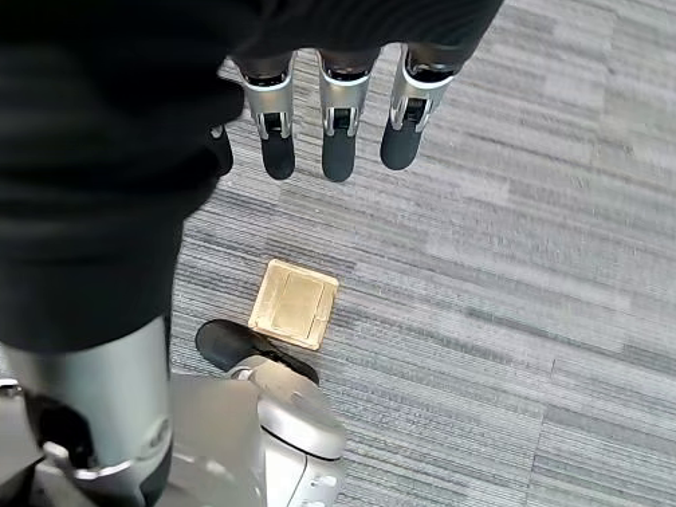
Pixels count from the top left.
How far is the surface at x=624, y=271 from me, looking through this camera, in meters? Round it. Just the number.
0.66

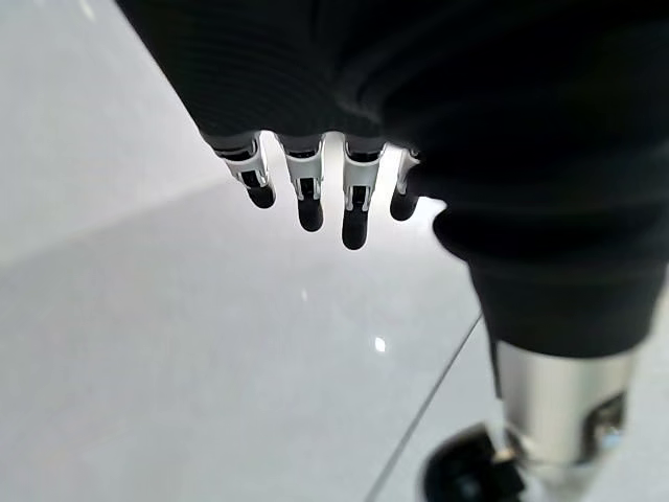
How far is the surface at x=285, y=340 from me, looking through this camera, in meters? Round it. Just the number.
0.64

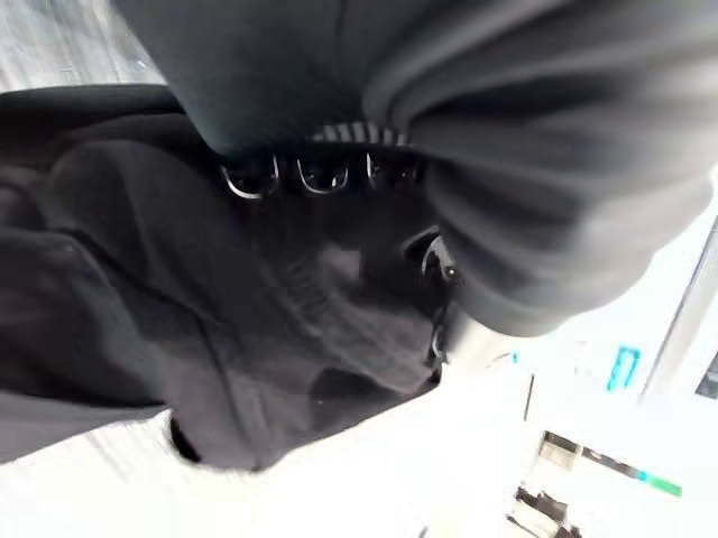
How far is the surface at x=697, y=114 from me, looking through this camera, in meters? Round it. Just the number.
0.04

